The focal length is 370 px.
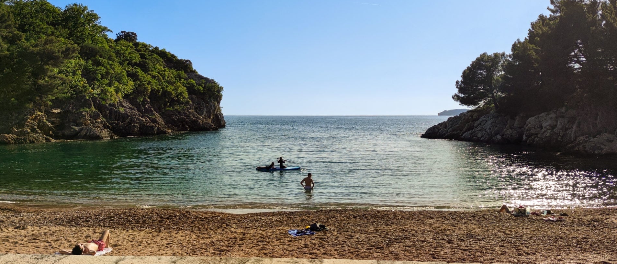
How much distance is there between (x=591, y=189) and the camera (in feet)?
74.7

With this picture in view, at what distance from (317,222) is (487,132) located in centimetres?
5582

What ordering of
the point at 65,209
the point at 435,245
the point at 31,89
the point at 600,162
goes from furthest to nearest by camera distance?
the point at 31,89
the point at 600,162
the point at 65,209
the point at 435,245

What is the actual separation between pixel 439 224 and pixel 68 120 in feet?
207

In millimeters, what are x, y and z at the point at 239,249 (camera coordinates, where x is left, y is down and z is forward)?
(1787, 3065, 9657)

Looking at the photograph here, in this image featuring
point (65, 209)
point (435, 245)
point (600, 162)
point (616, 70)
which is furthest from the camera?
point (616, 70)

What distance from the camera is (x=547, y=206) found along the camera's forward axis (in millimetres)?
18637

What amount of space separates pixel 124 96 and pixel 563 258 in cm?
8128

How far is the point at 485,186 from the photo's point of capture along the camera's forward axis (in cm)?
2440

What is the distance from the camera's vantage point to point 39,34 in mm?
59896

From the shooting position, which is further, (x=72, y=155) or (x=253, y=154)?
(x=253, y=154)

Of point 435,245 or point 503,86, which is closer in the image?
point 435,245

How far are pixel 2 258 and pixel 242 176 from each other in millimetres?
21815

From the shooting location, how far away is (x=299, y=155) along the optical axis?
44.0m

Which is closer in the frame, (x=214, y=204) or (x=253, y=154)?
(x=214, y=204)

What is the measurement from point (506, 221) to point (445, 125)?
6635cm

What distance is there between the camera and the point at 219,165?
34.3 m

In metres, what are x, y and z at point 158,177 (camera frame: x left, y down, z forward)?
(10.72, 3.29, 26.58)

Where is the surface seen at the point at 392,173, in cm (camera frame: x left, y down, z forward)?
(-674, 333, 2983)

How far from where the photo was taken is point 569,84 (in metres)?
45.9

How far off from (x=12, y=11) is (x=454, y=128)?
77.6m

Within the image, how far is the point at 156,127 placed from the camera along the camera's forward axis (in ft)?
256

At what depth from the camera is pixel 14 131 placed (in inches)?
2033
